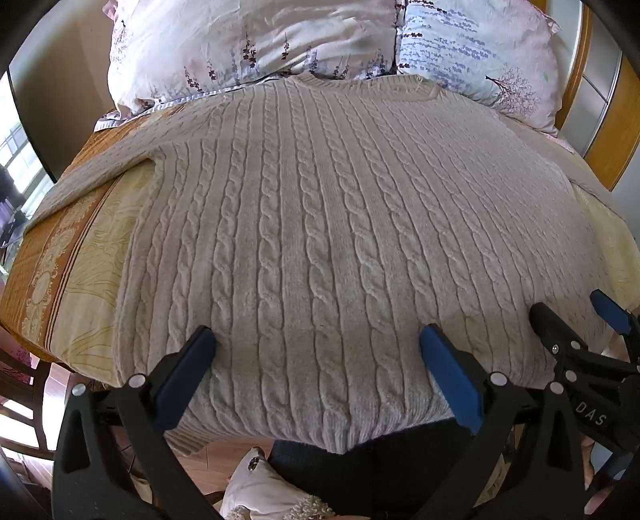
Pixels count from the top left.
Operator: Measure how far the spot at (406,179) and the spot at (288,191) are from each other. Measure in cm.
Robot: 8.7
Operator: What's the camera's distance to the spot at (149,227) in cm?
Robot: 14.1
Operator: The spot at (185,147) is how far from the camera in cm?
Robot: 19.1
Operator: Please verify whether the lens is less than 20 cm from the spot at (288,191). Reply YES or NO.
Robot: YES
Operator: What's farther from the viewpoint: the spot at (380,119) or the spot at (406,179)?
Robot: spot at (380,119)
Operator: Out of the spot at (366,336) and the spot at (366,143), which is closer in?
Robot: spot at (366,336)
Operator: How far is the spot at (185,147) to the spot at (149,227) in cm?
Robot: 10.0
